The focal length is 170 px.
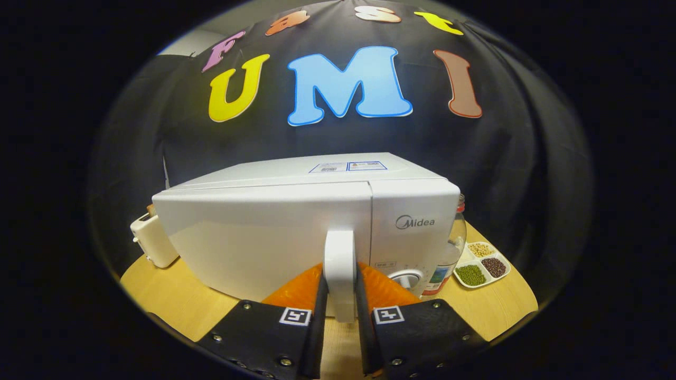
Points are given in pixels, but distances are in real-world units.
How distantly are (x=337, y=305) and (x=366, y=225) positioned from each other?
83 mm

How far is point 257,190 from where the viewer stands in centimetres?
11.9

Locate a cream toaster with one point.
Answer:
(153, 239)

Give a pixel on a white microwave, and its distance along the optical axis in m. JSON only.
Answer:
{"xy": [275, 210], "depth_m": 0.116}

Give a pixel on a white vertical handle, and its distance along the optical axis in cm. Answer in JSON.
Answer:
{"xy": [338, 264], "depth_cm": 10.2}

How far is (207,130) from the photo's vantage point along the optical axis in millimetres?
471

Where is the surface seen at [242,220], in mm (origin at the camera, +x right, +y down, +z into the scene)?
(-81, 22, 121)

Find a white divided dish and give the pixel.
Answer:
(482, 264)

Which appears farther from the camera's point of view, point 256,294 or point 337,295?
point 256,294

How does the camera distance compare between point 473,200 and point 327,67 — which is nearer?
point 327,67

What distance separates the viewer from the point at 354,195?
0.358 ft

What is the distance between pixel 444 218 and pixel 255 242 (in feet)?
0.50

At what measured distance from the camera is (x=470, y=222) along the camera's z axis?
461mm

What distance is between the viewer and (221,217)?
12.2cm

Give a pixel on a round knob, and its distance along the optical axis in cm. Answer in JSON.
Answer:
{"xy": [407, 278], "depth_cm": 13.2}

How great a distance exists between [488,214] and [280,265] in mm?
616

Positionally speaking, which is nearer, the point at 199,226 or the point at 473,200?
the point at 199,226

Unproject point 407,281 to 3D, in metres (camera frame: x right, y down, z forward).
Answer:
(0.058, 0.087, 0.131)

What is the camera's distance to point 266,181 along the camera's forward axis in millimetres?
142

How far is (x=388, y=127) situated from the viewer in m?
0.41

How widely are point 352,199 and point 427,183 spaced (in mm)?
56

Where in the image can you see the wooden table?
[169,295]

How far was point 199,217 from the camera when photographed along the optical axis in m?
0.13
